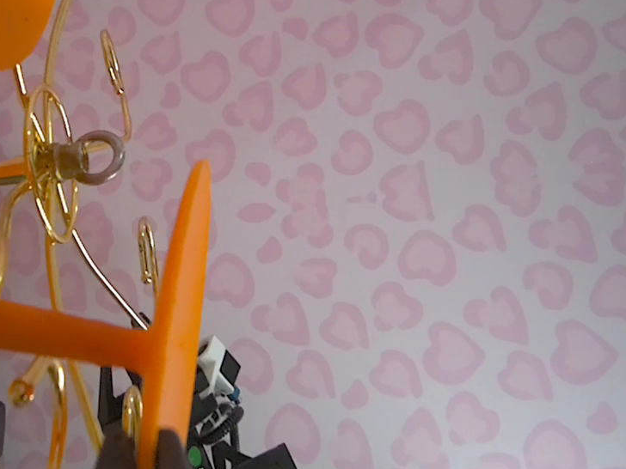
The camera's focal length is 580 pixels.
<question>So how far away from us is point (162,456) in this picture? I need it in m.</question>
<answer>0.089 metres.</answer>
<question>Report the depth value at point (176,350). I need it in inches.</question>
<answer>3.8 inches.</answer>
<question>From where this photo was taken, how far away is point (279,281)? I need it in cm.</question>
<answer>83.6 centimetres.</answer>
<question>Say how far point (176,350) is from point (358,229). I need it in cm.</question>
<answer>75.3 centimetres.</answer>
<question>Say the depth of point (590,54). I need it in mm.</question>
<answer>872 millimetres.</answer>
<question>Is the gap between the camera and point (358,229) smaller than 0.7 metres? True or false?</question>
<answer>False.</answer>
